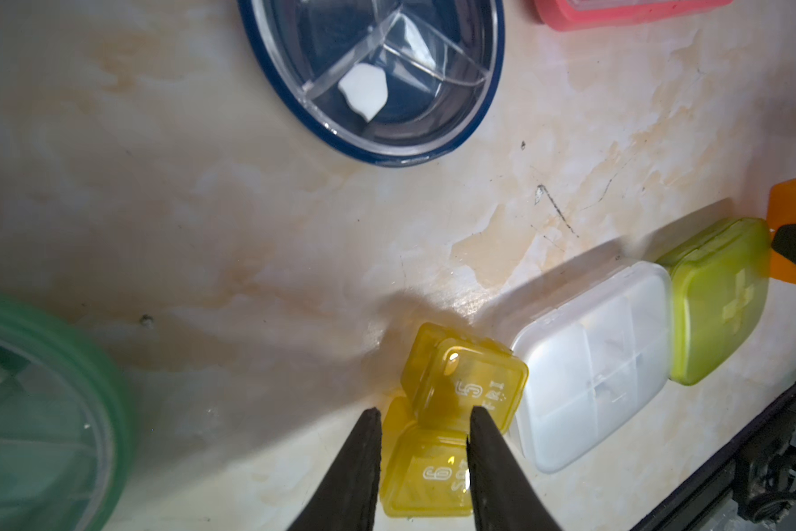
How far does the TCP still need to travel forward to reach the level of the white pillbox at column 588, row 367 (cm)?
Looks like 3.4 centimetres.
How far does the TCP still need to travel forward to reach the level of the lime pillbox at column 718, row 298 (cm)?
Looks like 7.5 centimetres.
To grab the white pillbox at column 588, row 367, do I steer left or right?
My answer: right.
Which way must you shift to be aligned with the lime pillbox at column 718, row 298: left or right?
Right for the lime pillbox at column 718, row 298.
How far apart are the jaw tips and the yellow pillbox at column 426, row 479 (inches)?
I'd put it at 0.7 inches.
